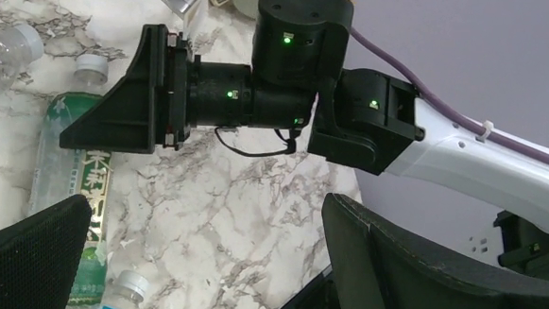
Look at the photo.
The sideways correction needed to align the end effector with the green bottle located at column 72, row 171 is 12 cm to the left.
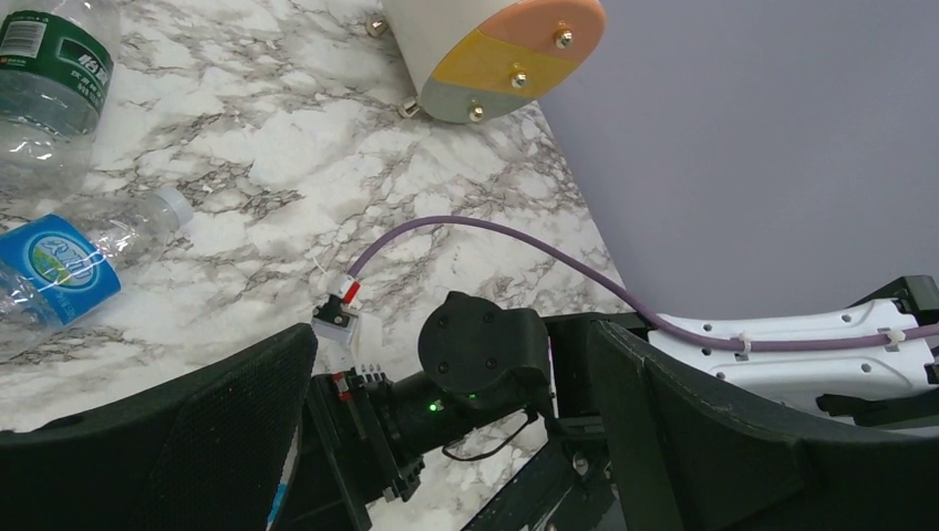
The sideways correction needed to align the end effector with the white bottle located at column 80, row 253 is 24 cm to the left.
